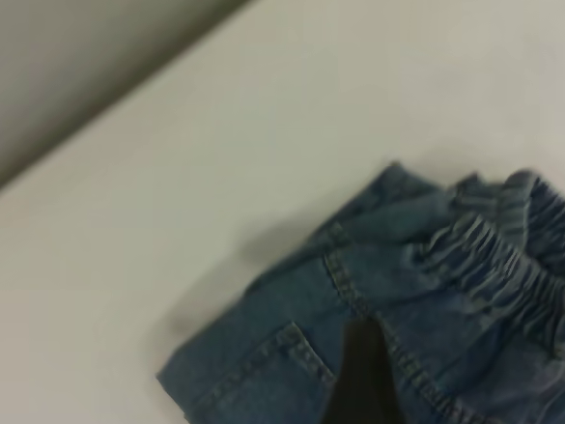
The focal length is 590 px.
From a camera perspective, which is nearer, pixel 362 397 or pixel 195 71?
pixel 362 397

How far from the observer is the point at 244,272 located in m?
0.44

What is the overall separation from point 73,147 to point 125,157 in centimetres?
4.3

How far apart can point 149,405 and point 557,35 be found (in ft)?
1.42

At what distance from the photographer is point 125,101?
1.598 feet

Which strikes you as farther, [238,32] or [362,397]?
[238,32]

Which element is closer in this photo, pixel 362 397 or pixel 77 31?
pixel 362 397

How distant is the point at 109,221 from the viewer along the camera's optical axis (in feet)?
1.48

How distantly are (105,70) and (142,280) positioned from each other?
21.5 centimetres

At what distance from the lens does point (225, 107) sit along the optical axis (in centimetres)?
48.2

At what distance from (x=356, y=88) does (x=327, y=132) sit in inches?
1.81

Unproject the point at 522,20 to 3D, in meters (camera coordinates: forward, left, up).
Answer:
(0.498, -0.199, 0.159)

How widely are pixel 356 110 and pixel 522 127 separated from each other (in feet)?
0.43

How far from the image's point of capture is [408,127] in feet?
1.55

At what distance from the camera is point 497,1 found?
503mm

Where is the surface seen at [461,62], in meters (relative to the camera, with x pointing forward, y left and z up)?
(0.489, -0.146, 0.123)

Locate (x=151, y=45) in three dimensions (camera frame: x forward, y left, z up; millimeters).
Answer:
(557, 122, 155)

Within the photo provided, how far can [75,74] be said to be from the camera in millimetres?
526

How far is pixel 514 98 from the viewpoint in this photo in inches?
18.86

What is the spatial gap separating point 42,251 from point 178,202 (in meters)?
0.11

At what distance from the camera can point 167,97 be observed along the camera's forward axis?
0.49 metres
